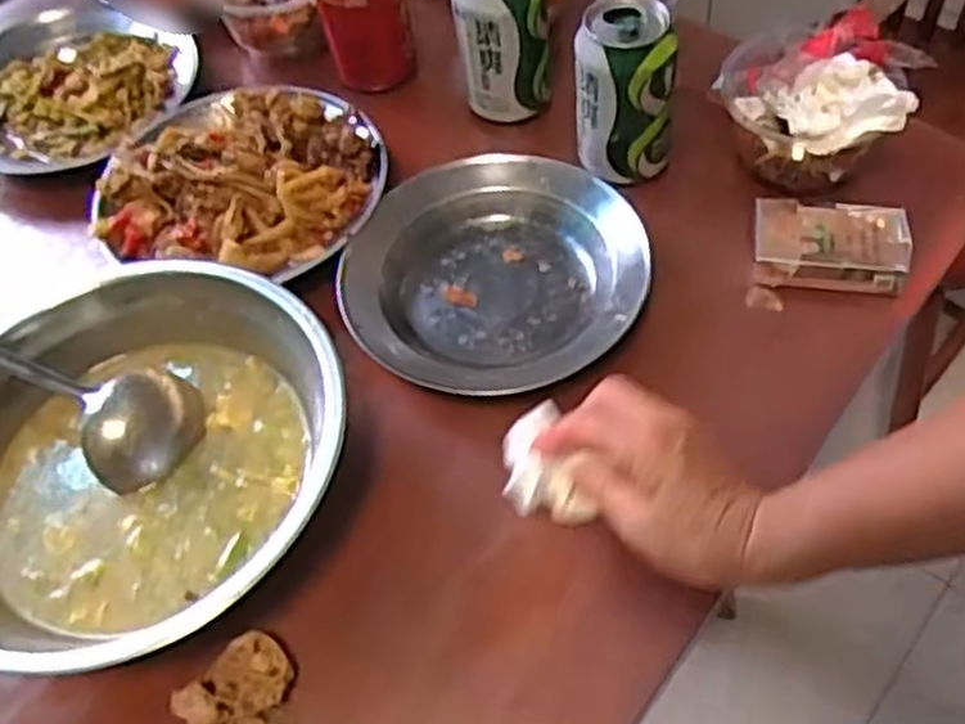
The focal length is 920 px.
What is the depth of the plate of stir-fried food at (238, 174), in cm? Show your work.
Edge pixels: (95, 183), (387, 183)
Real size: about 20.0 cm
Apparent size = 387 - 95 = 292 px
Depth = focal length * real size / apparent size = 920 * 20.0 / 292 = 63.0 cm
